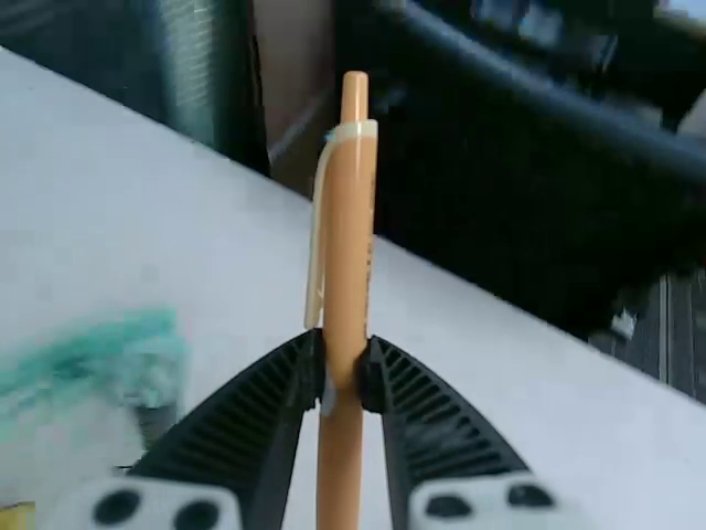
- Compare the depth of the pouch at (93,354) and the spot at pixel (366,402); which is closer to the camera?
- The spot at pixel (366,402), by the look of it.
- Figure out whether the pen at (343,254) or the spot at pixel (143,135) is nearer the camera.
- That would be the pen at (343,254).
- Of the two, the spot at pixel (458,385) and the spot at pixel (181,440), which is closest to the camera?
- The spot at pixel (181,440) is the nearer one.
- The spot at pixel (640,209) is how far from the camera?
- Approximately 0.516 m.
